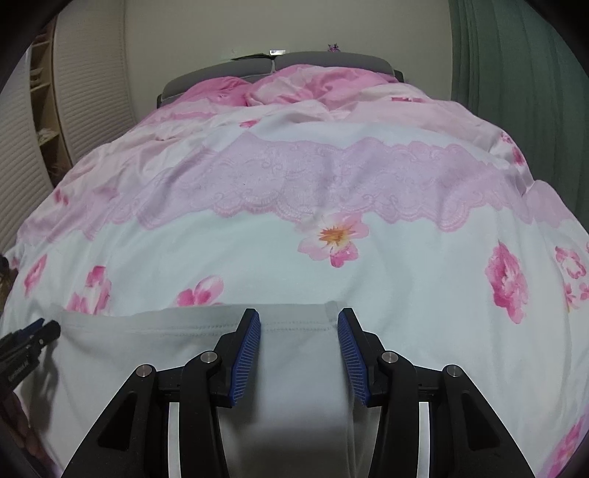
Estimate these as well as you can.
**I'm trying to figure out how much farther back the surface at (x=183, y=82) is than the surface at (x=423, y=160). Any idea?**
956 millimeters

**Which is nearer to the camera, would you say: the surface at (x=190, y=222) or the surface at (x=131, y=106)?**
the surface at (x=190, y=222)

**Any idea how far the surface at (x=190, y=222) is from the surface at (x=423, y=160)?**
263 millimeters

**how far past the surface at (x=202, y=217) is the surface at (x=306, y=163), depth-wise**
37 millimeters

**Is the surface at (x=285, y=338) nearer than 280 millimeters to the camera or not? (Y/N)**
Y

